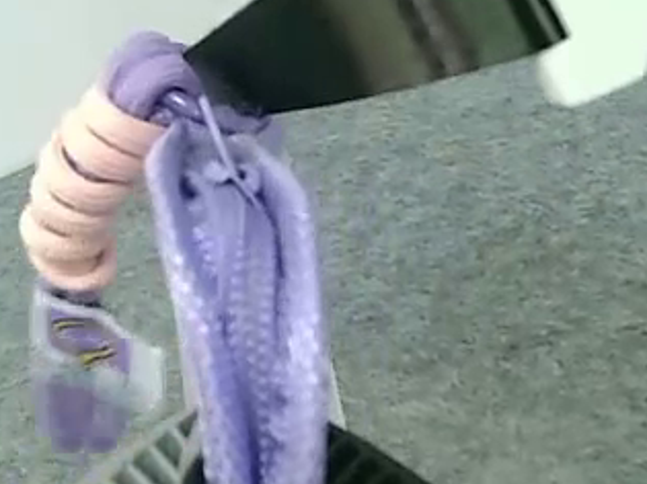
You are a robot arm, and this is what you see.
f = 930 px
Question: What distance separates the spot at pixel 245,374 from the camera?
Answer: Approximately 11.5 cm

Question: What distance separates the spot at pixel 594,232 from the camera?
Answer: Approximately 45.8 cm

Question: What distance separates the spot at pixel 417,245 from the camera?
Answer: Approximately 46.2 cm

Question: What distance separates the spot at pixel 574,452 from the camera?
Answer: Approximately 35.2 cm

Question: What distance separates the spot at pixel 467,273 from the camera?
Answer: Approximately 44.1 cm

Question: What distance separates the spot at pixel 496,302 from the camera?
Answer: Approximately 42.4 cm

